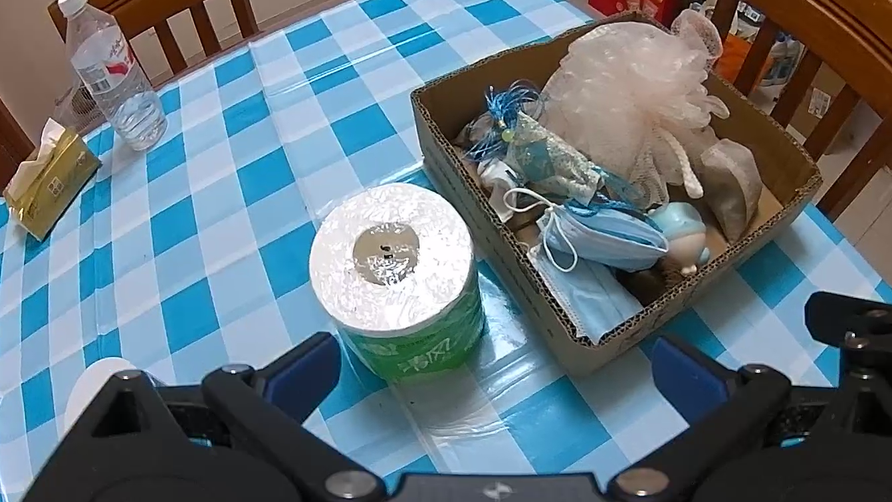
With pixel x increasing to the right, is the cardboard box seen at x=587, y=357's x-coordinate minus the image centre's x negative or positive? positive
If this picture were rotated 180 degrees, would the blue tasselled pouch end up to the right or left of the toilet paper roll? left
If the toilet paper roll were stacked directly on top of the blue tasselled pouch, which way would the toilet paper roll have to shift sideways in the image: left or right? right
